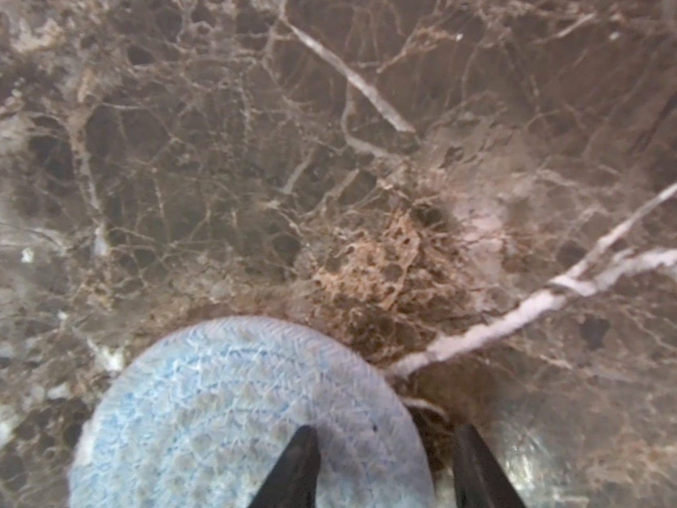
distance from camera to the grey-blue coaster at <237, 446>?
Answer:
0.104 metres
Compared with point <622, 221>, is point <12, 44> closer to the camera?
Answer:
no
So how far away from us is point <365, 292> in this picture?
Answer:
0.101 metres
how far away is point <239, 436> from the camera in this shot
Answer:
0.104 metres
Would you say point <472, 17> lies more than 0.07 metres from where the camera is?
Answer:
yes
how far away is point <307, 128> from the camera in this shot
Answer:
0.100 metres
